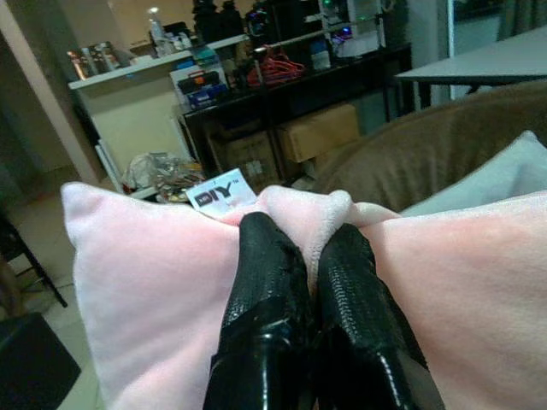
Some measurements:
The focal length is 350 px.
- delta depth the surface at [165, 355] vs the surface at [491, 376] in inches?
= 1.0
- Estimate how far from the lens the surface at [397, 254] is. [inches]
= 3.6
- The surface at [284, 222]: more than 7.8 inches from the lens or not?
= Nope.
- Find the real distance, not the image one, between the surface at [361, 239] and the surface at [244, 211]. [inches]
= 1.5
